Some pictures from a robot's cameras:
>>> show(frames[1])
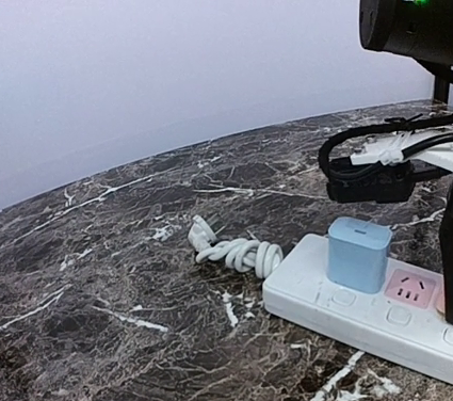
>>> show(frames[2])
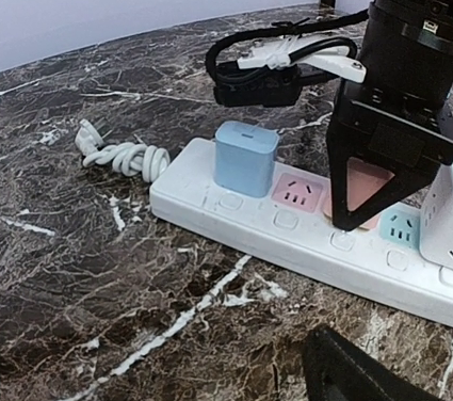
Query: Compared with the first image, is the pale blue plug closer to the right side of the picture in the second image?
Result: no
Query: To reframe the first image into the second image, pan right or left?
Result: right
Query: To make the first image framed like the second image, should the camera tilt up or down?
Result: down
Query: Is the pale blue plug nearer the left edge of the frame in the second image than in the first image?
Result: yes
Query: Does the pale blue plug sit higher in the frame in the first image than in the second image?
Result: no
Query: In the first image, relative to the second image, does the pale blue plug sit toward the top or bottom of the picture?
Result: bottom
